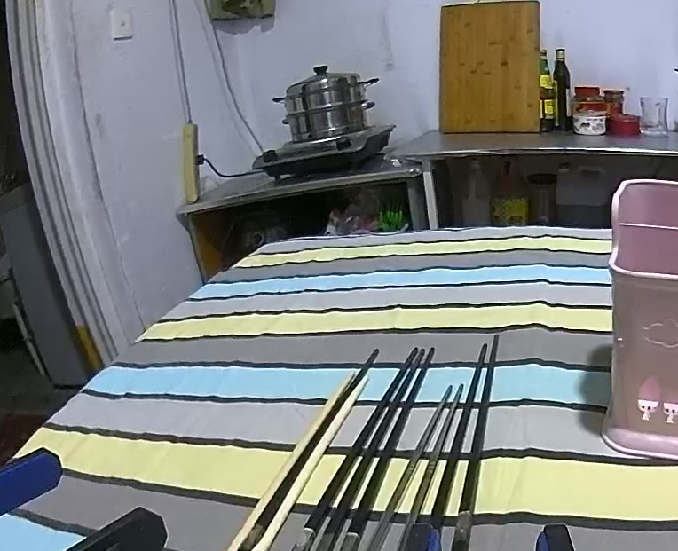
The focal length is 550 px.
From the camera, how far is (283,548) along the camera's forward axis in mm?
265

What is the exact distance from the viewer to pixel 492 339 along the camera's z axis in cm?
42.3

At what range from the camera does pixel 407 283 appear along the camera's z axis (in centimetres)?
57.7

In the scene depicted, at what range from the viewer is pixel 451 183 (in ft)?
5.294

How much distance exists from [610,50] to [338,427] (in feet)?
5.249

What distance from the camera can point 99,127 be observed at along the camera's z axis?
1340mm

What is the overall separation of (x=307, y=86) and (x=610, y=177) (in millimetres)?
936

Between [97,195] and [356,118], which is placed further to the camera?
[356,118]

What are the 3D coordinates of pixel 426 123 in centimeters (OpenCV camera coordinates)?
(26.5, -51.3, 177.3)

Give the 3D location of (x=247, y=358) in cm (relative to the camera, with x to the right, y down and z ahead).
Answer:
(-8.5, 7.2, 49.2)

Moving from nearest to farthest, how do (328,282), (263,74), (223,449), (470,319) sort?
(223,449) < (470,319) < (328,282) < (263,74)

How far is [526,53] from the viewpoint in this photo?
1518mm

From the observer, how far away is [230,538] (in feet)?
0.923

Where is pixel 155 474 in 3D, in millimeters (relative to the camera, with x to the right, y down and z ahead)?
(-136, 130, 357)

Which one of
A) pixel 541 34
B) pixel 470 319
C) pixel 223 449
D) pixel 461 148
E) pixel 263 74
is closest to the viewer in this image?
pixel 223 449

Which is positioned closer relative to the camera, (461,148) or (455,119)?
(461,148)

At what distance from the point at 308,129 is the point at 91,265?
710 millimetres

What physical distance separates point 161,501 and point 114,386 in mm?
212

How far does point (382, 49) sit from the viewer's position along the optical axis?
1.743m

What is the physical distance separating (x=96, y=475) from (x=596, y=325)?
417mm

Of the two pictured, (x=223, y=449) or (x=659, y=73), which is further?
(x=659, y=73)

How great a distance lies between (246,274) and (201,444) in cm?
37.4

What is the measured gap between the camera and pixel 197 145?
163.3 centimetres
